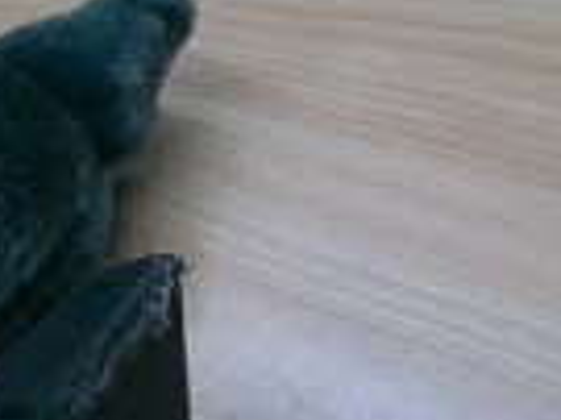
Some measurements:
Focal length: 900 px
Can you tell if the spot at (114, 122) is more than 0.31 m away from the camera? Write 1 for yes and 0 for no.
0

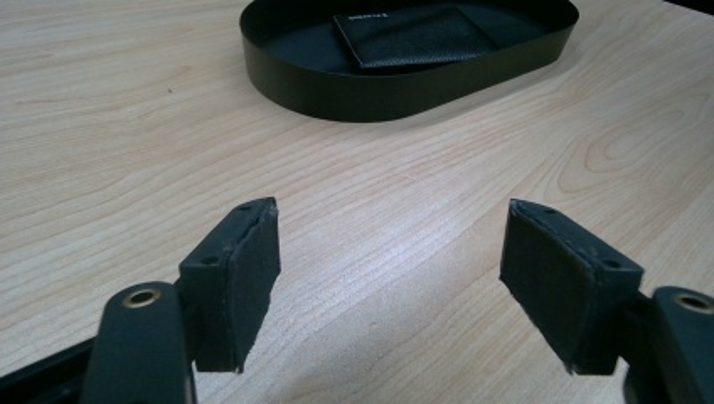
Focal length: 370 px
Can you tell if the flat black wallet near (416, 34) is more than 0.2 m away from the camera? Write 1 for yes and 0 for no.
1

